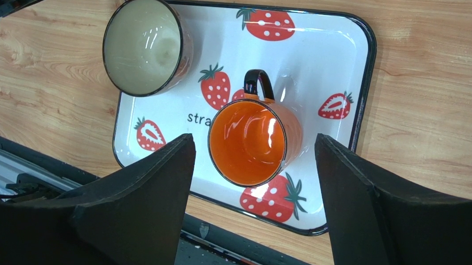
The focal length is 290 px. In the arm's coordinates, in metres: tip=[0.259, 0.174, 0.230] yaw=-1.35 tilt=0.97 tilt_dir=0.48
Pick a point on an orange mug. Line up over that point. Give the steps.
Orange mug: pixel (241, 149)
Going straight down, the gripper lands at: (317, 128)
Gap right in the picture ≈ -0.088 m
Gap up in the picture ≈ -0.024 m
Picture right, in the arm's axes = (cos(yaw), sin(yaw)) = (cos(-1.35), sin(-1.35)) = (0.219, -0.976)
Picture up, in the arm's axes = (-sin(yaw), cos(yaw)) = (0.976, 0.219)
Move = gap right · picture right + gap up · picture up = -0.088 · (0.219, -0.976) + (-0.024) · (0.976, 0.219) = (-0.043, 0.081) m
New position = tip + move = (0.259, 0.174) + (-0.043, 0.081) = (0.216, 0.255) m
Length of the move = √((-0.043)² + 0.081²) = 0.092 m
Lined up already (within 0.02 m)? 0.092 ≥ 0.02, so no
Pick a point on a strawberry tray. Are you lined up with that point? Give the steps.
Strawberry tray: pixel (314, 49)
Going straight down, the gripper lands at: (317, 128)
Gap right in the picture ≈ -0.001 m
Gap up in the picture ≈ 0.097 m
Picture right, in the arm's axes = (cos(yaw), sin(yaw)) = (cos(-1.35), sin(-1.35)) = (0.219, -0.976)
Picture up, in the arm's axes = (-sin(yaw), cos(yaw)) = (0.976, 0.219)
Move = gap right · picture right + gap up · picture up = -0.001 · (0.219, -0.976) + 0.097 · (0.976, 0.219) = (0.094, 0.022) m
New position = tip + move = (0.259, 0.174) + (0.094, 0.022) = (0.353, 0.196) m
Length of the move = √(0.094² + 0.022²) = 0.097 m
Lined up (within 0.02 m)? 0.097 ≥ 0.02, so no
